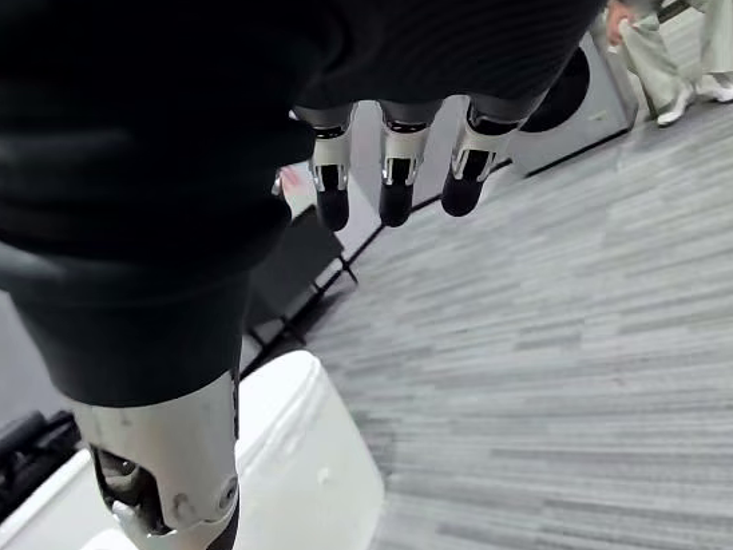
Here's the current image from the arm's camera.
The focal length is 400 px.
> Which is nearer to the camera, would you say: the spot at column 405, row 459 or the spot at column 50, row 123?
the spot at column 50, row 123
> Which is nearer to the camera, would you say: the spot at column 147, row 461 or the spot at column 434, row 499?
the spot at column 147, row 461
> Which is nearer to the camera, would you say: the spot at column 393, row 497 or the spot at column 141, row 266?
the spot at column 141, row 266
